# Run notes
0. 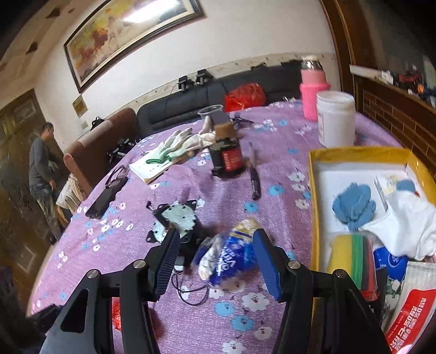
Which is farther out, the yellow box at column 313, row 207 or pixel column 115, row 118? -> Pixel column 115, row 118, by depth.
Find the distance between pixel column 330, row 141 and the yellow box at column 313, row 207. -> I'd say 19.2cm.
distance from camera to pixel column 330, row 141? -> It's 26.6cm away.
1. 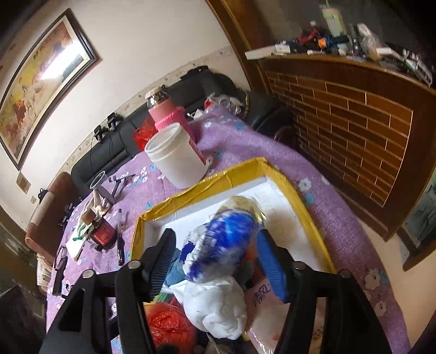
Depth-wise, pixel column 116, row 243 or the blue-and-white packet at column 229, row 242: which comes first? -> It looks like the blue-and-white packet at column 229, row 242 is nearer.
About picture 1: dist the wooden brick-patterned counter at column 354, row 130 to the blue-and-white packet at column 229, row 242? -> Around 75.6cm.
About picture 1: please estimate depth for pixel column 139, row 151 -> 128.3cm from the camera.
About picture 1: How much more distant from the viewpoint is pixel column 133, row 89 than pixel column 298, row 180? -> My estimate is 102.9cm.
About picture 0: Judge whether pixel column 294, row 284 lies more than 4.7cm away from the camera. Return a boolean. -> True
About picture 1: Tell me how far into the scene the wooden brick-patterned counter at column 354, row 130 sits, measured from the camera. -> I'd say 49.8cm.
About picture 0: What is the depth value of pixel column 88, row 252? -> That's 26.2cm.
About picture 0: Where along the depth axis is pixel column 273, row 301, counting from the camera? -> That's 13.5cm.
